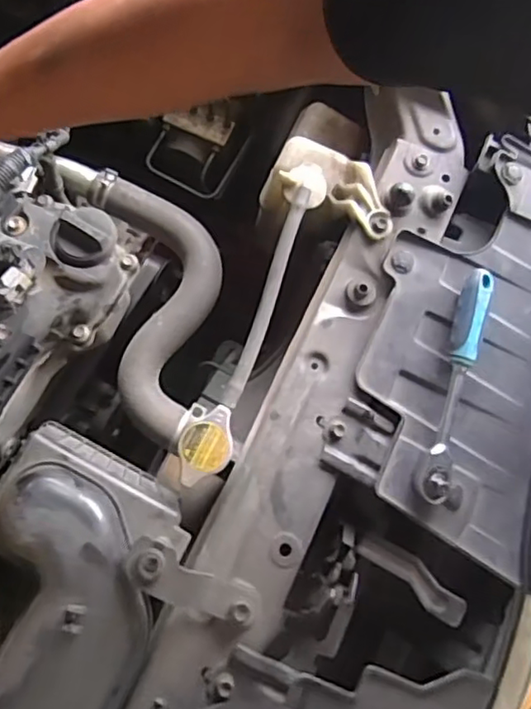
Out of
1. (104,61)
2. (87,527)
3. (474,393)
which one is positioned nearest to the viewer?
(104,61)

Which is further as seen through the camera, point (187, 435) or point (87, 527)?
point (187, 435)

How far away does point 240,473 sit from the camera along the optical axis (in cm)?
50.0

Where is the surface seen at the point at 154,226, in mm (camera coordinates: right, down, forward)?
(-121, -141, 622)

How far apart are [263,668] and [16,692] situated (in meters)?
0.17

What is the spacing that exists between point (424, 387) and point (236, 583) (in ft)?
0.71

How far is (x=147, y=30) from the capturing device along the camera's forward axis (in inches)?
12.23

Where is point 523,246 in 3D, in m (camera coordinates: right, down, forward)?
(0.228, -0.102, 0.546)

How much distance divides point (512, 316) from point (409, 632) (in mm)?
287

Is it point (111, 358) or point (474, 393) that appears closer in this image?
point (474, 393)

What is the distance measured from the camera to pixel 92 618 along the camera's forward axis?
0.43 meters

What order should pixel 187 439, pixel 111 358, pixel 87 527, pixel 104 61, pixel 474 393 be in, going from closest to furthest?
pixel 104 61 < pixel 87 527 < pixel 187 439 < pixel 474 393 < pixel 111 358

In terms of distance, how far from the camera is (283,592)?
49.4cm

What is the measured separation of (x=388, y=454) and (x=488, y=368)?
0.12 meters

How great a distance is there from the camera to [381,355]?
0.52 meters

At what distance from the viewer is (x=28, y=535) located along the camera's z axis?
1.396 ft

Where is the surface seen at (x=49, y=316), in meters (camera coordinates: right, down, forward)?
(-0.193, -0.037, 0.521)

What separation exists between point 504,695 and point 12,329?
486mm

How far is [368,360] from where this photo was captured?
521 mm

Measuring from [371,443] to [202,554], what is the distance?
159 millimetres

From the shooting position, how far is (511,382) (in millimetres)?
543

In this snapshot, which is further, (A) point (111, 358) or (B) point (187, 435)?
(A) point (111, 358)

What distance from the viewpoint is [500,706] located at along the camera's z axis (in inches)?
20.64
